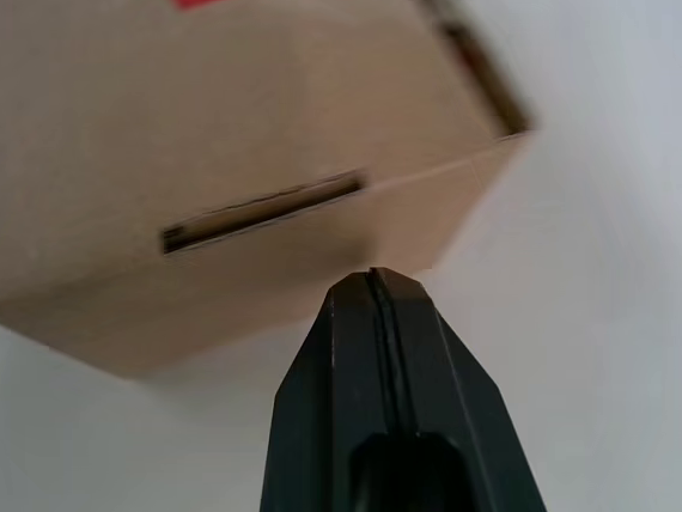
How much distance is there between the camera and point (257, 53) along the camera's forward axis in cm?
9.4

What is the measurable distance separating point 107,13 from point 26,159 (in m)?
0.038

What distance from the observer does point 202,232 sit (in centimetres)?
8.0

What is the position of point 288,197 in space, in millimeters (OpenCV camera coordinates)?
(-9, -10, 82)

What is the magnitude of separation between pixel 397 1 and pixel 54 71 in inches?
2.78

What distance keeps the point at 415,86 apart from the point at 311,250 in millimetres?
39

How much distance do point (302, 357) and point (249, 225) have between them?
26 mm

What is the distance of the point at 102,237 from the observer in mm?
75

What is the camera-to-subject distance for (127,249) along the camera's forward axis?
2.97 inches

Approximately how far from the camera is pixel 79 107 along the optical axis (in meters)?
0.085

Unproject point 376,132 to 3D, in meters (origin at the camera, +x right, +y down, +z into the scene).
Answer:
(0.007, -0.023, 0.088)

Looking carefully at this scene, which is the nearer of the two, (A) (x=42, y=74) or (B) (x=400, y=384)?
(B) (x=400, y=384)

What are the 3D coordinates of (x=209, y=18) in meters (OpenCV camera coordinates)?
(-0.027, -0.049, 0.096)

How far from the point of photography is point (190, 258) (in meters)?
0.081

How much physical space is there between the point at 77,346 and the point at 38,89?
4.9cm

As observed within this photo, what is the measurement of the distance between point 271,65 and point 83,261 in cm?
5.1

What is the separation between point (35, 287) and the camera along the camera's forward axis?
0.073m

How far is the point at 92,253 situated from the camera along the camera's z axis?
0.075 meters

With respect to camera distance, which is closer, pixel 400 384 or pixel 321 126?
pixel 400 384

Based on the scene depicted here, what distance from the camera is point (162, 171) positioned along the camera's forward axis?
81mm
